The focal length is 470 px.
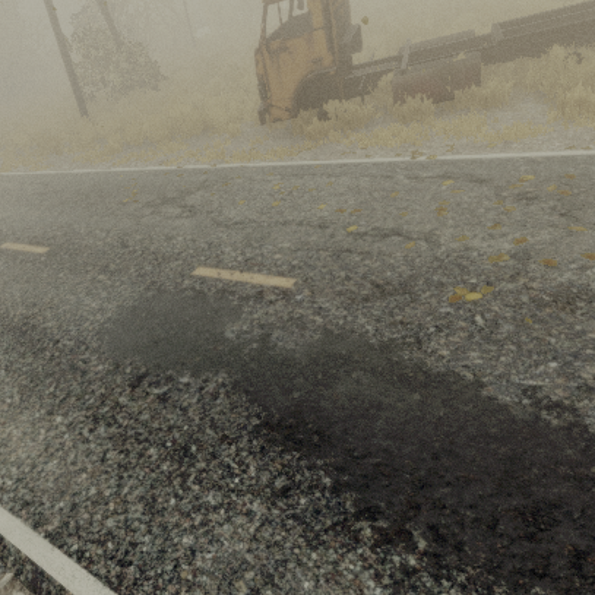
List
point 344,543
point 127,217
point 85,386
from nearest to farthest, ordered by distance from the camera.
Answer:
1. point 344,543
2. point 85,386
3. point 127,217

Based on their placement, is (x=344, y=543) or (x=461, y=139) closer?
(x=344, y=543)

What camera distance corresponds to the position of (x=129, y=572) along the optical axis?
2.99 meters

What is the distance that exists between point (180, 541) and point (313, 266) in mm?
3462

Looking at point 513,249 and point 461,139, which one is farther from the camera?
point 461,139

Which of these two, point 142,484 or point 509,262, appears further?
point 509,262

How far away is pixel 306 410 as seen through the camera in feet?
12.7

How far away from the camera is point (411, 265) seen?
5310 millimetres

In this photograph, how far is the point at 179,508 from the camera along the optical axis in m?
3.33

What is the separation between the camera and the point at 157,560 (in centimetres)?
302

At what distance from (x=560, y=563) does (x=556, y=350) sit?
175 centimetres

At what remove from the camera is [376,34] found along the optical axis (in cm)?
1542

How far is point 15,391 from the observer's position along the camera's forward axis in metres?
4.87

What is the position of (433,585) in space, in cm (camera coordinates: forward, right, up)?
(265, 79, -168)

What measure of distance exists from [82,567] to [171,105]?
43.0 ft

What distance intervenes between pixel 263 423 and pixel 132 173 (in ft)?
28.4

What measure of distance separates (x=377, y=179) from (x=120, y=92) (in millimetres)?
14355

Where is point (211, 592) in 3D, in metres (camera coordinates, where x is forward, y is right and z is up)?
(2.79, -0.56, -1.94)

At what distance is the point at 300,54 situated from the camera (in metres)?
9.82

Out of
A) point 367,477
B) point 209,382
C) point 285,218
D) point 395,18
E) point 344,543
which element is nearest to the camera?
point 344,543

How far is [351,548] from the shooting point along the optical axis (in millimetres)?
2890

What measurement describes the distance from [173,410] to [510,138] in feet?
22.0
